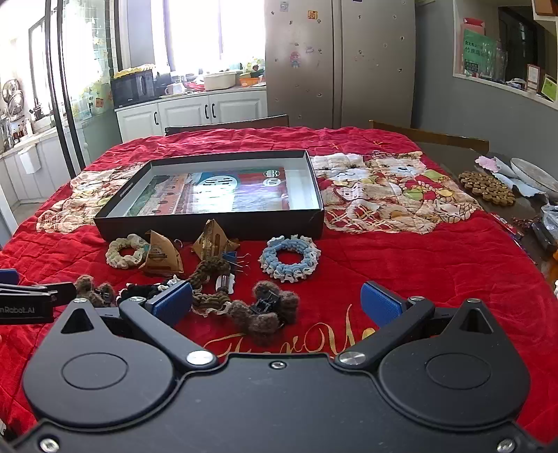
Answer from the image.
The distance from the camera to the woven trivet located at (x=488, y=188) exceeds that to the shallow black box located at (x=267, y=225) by 126 mm.
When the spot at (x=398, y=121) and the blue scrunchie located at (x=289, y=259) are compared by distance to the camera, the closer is the blue scrunchie located at (x=289, y=259).
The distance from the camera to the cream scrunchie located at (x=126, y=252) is 306 mm.
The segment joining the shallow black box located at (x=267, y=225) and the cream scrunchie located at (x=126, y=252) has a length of 195 mm.
